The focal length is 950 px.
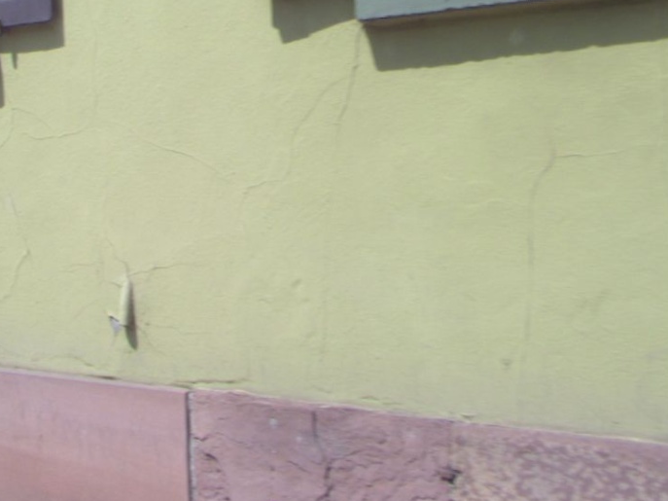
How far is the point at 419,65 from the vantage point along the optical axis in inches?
112

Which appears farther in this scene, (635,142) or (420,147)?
(420,147)

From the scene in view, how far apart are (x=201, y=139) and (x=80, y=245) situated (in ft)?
2.09

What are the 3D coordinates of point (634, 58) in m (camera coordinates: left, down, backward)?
(-0.76, -0.48, -2.63)

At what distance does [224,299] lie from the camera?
3.16 meters

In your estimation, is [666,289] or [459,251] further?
[459,251]

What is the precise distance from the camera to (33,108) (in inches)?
135

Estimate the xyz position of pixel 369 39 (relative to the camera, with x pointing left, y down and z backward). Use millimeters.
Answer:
(-100, -608, -2894)

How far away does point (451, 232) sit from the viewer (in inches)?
112

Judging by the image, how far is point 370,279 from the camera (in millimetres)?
2955

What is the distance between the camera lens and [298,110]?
3.00 meters

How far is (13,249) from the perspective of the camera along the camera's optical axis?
352 centimetres

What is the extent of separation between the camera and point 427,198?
113 inches

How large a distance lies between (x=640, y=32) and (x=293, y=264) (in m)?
1.16

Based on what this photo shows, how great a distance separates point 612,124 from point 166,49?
1401 mm

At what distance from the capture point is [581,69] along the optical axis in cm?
268

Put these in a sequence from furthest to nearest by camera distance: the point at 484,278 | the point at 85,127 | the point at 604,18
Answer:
the point at 85,127 > the point at 484,278 > the point at 604,18

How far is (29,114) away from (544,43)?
185cm

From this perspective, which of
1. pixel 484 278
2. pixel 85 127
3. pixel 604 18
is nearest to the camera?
pixel 604 18

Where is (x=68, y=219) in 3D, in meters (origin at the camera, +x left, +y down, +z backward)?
(0.98, -0.11, -3.42)

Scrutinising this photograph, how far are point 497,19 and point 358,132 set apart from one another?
506mm

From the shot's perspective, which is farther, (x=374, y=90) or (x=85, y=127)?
(x=85, y=127)

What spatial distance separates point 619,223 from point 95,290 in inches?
68.6
